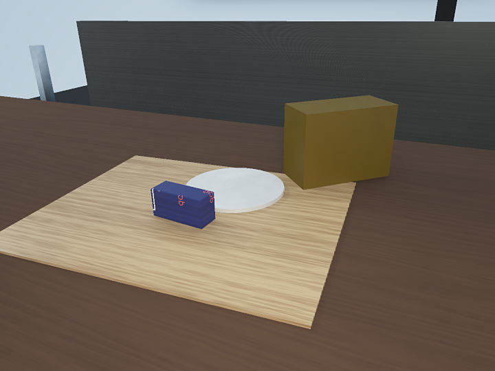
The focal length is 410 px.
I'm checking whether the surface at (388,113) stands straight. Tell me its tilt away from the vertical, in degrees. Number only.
0
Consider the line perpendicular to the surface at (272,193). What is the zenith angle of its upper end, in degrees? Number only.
0
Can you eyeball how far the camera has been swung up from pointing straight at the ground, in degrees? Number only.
66
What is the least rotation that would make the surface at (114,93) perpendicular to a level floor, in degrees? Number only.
0
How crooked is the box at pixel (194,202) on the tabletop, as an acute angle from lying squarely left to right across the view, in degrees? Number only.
29
